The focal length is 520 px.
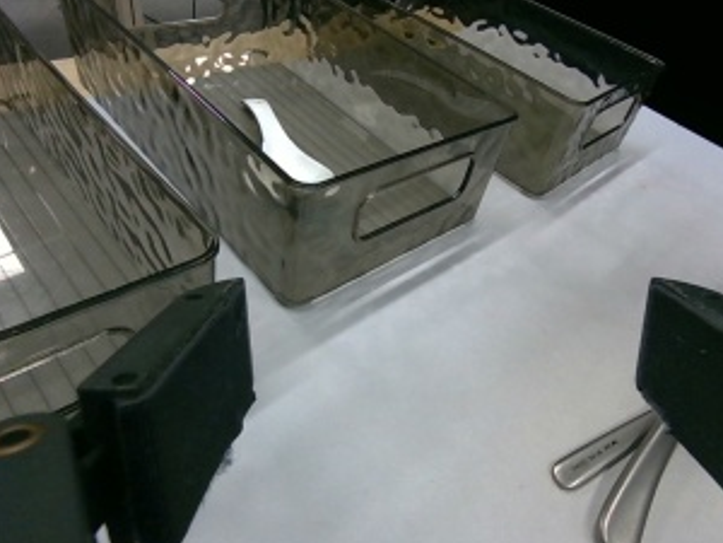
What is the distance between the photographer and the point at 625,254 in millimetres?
342

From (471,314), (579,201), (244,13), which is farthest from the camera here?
(244,13)

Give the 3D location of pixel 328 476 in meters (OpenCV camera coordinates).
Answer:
(-0.012, 0.081, 0.208)

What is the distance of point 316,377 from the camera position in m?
0.240

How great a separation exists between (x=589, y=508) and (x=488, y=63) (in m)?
0.277

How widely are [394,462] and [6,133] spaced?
29.3 centimetres

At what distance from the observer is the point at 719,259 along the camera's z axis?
35.7 cm

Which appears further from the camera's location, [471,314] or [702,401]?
[471,314]

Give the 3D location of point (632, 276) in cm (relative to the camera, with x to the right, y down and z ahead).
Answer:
(17.8, 0.3, 32.8)

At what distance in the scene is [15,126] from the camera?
0.329 m

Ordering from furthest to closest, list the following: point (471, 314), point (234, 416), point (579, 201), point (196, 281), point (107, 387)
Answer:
point (579, 201), point (471, 314), point (196, 281), point (234, 416), point (107, 387)

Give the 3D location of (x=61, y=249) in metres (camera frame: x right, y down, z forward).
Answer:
(-0.145, -0.011, 0.267)

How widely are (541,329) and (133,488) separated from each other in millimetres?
250

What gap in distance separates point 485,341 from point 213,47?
32.1 cm

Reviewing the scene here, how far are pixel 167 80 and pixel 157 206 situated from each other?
9.1cm

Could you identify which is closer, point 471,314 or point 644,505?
point 644,505

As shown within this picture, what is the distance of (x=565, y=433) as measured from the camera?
0.238 metres

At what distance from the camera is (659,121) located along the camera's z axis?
50.9cm

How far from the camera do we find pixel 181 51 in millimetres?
413

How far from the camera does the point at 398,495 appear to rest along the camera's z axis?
0.679 feet

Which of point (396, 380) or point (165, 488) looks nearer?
point (165, 488)

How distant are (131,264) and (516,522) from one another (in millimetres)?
213

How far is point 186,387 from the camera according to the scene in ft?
0.243
